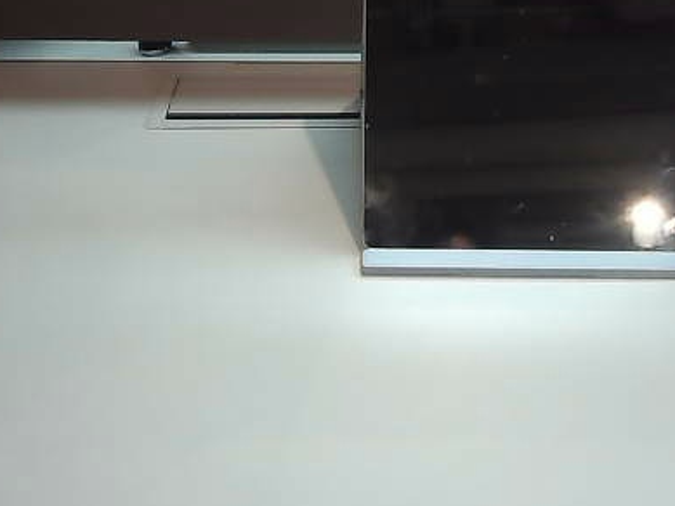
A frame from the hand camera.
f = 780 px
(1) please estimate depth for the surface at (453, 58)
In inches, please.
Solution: About 17.4 in
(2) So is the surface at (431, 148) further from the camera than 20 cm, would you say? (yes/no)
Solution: Yes
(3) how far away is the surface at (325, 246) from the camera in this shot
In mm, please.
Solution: About 448 mm
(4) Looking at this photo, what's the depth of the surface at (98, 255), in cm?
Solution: About 44.1 cm
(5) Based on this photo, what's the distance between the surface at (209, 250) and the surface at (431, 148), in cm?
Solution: About 13.8 cm
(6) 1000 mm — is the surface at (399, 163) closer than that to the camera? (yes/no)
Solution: Yes
